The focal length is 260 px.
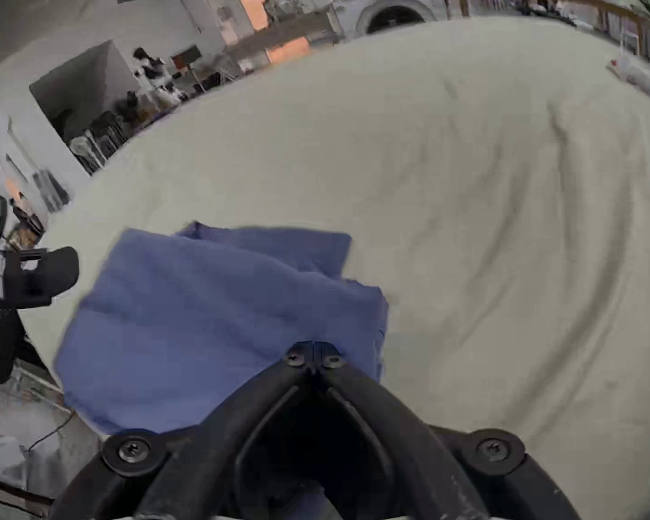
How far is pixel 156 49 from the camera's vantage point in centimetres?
328.9

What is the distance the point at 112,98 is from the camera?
3.38 meters

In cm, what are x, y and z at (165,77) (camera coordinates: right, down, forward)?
(-240.9, -269.7, 274.1)

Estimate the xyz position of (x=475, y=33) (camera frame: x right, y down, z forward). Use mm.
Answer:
(376, -526, 388)

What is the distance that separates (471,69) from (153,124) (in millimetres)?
1222

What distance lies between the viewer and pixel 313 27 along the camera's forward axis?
1110mm

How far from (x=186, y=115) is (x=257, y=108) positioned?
46.7 centimetres

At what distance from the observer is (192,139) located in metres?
0.44

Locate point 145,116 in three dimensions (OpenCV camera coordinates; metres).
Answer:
(-3.320, -2.571, 3.521)

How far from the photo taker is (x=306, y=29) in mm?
1125

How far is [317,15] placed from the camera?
3.344 feet

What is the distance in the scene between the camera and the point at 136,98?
3.09 meters

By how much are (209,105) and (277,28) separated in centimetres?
103.2

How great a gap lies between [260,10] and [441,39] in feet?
21.77

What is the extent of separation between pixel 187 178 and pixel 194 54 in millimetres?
6026

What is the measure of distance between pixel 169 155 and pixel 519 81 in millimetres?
611

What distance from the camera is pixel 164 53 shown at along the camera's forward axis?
11.405 feet

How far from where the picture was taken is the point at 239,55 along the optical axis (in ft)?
4.32
